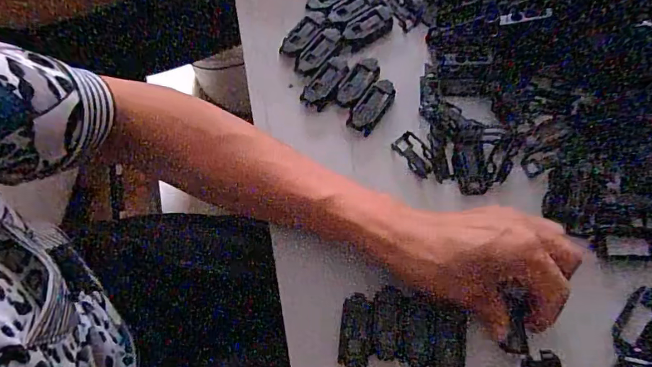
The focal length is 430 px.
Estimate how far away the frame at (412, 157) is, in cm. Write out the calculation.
Edges: (400, 136), (432, 173)
Physical size ≈ 4.0 cm
Size in the image = √((432 − 400)² + (173 − 136)²) = 49 px
Distance = focal length × physical size ÷ size in the image = 430 × 4.0 ÷ 49 = 35.1 cm
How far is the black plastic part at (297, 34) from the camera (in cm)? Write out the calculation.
Edges: (315, 19), (283, 55)
Physical size ≈ 4.2 cm
Size in the image = √((315 − 283)² + (55 − 19)²) = 48 px
Distance = focal length × physical size ÷ size in the image = 430 × 4.2 ÷ 48 = 37.6 cm
